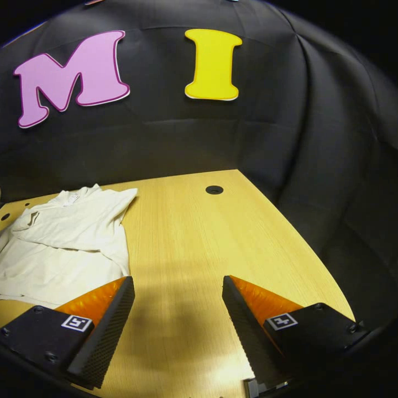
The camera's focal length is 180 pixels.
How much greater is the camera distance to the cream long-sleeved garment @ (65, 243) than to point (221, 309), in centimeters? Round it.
In this image, the cream long-sleeved garment @ (65, 243) is behind point (221, 309) by roughly 9 centimeters.
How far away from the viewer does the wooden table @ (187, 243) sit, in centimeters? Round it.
Measured from the camera, the wooden table @ (187, 243) is 34 centimeters away.
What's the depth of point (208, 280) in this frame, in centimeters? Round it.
Point (208, 280) appears at a camera distance of 26 centimeters.
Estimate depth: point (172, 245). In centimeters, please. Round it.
The range from the camera to point (172, 245) is 34 centimeters.
